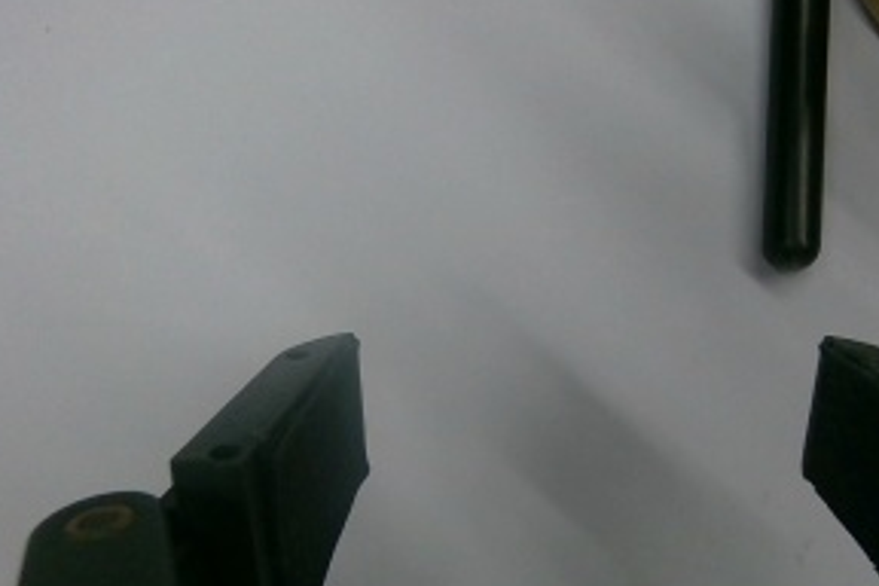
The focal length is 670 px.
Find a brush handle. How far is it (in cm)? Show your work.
Location: (795, 123)
Endpoints: (768, 126), (823, 128)
Span in the image = sqrt((823 - 768)^2 + (128 - 126)^2) = 55 px
Real span ≈ 1.1 cm
Depth = focal length * real span / span in the image = 670 * 1.1 / 55 = 13.4 cm
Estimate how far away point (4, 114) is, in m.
0.15
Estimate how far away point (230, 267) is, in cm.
15.1
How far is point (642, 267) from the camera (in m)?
0.15
